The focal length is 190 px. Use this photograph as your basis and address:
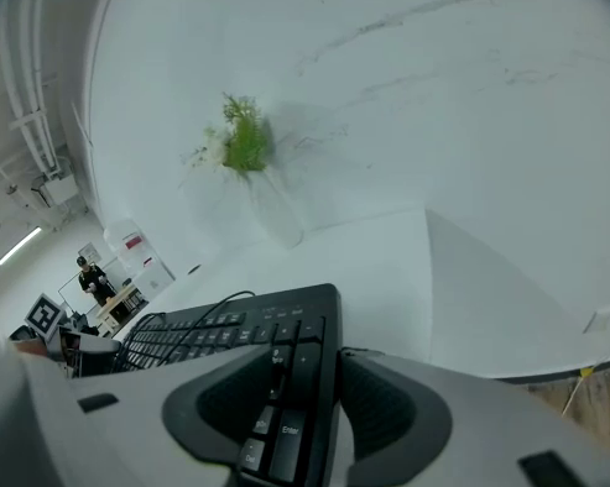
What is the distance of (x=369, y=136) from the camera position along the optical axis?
0.288 meters

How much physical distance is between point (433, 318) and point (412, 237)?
13.9cm

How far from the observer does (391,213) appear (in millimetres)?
342

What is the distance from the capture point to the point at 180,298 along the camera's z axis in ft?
1.686

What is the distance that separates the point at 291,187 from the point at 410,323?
0.356 m

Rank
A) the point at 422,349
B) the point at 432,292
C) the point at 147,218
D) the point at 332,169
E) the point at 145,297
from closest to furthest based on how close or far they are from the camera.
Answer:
the point at 422,349 → the point at 432,292 → the point at 332,169 → the point at 147,218 → the point at 145,297

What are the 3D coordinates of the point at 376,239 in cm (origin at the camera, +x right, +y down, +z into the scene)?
(11.9, -0.8, 29.9)

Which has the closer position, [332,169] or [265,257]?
[332,169]

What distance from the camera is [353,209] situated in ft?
1.238

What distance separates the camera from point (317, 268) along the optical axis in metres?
0.309

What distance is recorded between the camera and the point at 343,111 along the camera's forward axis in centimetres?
28.3

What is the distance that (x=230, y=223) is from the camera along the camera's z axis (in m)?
0.600

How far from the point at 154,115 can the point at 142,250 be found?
129.6 cm

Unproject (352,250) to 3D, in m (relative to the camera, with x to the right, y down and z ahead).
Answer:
(0.078, 0.011, 0.306)

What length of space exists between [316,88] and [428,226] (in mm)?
302

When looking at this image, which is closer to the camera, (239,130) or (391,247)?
(391,247)

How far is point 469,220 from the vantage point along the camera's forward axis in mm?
273

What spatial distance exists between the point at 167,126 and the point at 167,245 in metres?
0.848

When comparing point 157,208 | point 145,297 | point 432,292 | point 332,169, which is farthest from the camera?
point 145,297

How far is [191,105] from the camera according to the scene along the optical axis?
400 mm

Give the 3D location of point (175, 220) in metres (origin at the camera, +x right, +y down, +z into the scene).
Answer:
(-0.636, -0.118, 0.810)

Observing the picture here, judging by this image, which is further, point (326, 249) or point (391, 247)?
point (326, 249)
